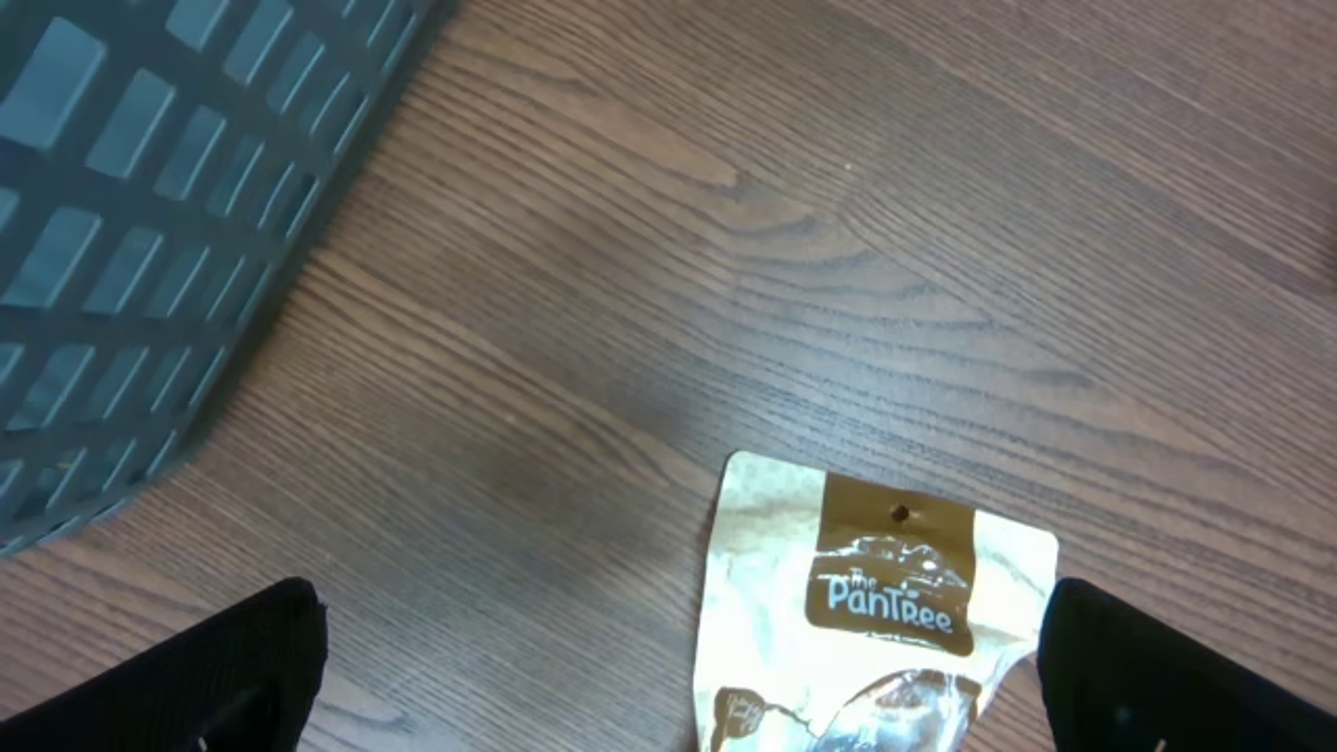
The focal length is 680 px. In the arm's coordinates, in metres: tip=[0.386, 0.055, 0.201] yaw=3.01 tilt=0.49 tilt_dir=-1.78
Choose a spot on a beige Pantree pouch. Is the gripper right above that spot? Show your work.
Beige Pantree pouch: pixel (880, 585)
Spot straight below the gripper: (647, 468)
Gap right in the picture ≈ 0.097 m
Gap up in the picture ≈ -0.047 m
Picture right, in the arm's axes = (cos(yaw), sin(yaw)) = (cos(3.01), sin(3.01)) = (-0.991, 0.131)
Picture up, in the arm's axes = (-sin(yaw), cos(yaw)) = (-0.131, -0.991)
Move = gap right * picture right + gap up * picture up = 0.097 * (-0.991, 0.131) + (-0.047) * (-0.131, -0.991) = (-0.090, 0.059) m
New position = tip + move = (0.386, 0.055) + (-0.090, 0.059) = (0.296, 0.114) m
Length of the move = sqrt((-0.090)^2 + 0.059^2) = 0.108 m
Lined up (within 0.02 m)? 0.108 >= 0.02, so no
